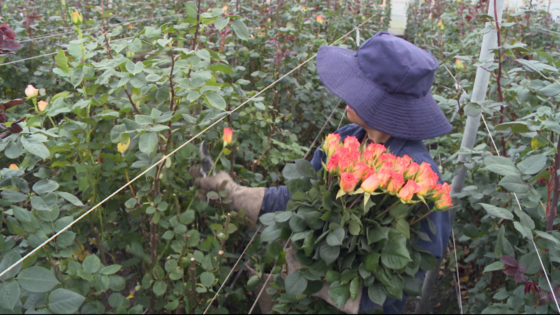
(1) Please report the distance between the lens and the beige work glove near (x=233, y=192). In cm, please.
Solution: approx. 150.9 cm
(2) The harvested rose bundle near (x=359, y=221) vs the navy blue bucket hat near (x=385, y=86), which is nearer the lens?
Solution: the harvested rose bundle
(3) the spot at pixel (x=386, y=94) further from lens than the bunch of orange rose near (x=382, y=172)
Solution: yep
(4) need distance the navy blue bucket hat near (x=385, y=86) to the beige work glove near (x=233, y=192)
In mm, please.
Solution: approx. 511 mm
